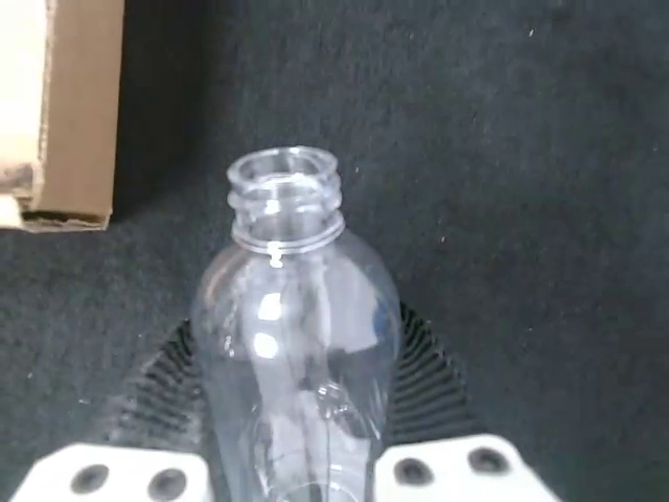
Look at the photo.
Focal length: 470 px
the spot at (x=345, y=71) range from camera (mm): 165
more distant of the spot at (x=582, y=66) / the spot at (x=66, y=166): spot at (x=582, y=66)
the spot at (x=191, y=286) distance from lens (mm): 164
